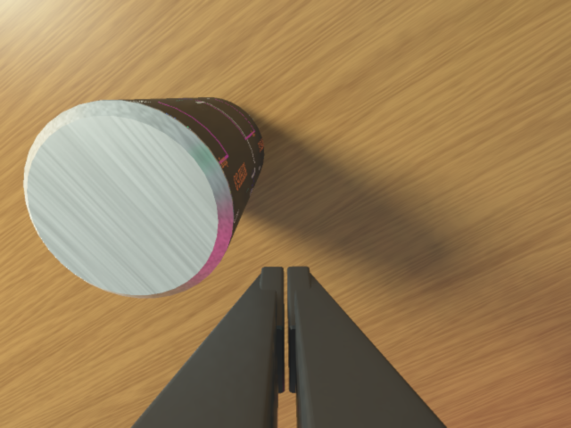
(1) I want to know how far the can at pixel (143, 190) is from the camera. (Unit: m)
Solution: 0.096
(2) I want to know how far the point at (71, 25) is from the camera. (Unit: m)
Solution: 0.191
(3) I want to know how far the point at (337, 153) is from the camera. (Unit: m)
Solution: 0.213
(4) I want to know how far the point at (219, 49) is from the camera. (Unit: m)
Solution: 0.193
